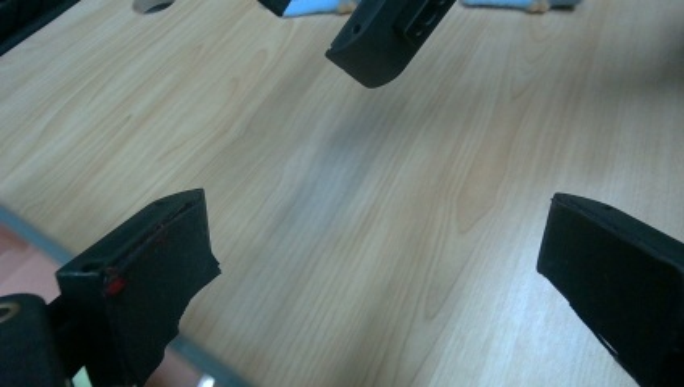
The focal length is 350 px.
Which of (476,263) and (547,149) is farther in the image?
(547,149)

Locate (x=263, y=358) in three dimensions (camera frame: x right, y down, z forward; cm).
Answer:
(-4.3, 9.1, 19.3)

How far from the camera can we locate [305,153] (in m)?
0.263

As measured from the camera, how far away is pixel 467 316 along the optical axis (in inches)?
7.75

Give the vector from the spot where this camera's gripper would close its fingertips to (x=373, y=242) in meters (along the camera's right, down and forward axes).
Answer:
(0.010, 0.024, 0.110)

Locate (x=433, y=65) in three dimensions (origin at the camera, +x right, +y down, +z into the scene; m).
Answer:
(0.078, -0.111, 0.301)

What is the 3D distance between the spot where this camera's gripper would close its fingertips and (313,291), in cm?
11.2

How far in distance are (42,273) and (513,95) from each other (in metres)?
0.360

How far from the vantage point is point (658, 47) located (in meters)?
0.292

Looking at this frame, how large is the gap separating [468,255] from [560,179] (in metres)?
0.088

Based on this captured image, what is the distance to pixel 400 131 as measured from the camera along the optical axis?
267mm

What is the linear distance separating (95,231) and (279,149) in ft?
0.462

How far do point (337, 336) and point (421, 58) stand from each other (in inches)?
9.37

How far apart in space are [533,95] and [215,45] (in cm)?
28.9

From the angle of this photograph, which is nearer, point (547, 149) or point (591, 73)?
point (547, 149)

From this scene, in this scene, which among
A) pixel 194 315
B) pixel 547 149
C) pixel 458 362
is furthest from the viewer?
pixel 547 149

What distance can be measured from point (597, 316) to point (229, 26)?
0.379 m

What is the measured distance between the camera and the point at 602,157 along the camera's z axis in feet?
0.799

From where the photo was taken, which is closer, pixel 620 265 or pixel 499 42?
pixel 620 265

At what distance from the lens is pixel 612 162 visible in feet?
0.790

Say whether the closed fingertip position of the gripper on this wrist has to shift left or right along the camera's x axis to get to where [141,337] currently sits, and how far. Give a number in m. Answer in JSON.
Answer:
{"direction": "left", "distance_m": 0.042}

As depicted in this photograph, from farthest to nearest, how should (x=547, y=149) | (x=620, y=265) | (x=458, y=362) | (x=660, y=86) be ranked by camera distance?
1. (x=660, y=86)
2. (x=547, y=149)
3. (x=458, y=362)
4. (x=620, y=265)

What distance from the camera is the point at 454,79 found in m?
0.291

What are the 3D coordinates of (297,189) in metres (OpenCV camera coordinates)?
(-0.031, -0.003, 0.248)

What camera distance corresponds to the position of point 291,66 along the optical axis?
1.029ft

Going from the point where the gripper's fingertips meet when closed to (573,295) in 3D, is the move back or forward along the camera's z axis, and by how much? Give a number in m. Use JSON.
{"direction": "back", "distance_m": 0.030}

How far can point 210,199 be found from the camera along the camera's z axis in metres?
0.249
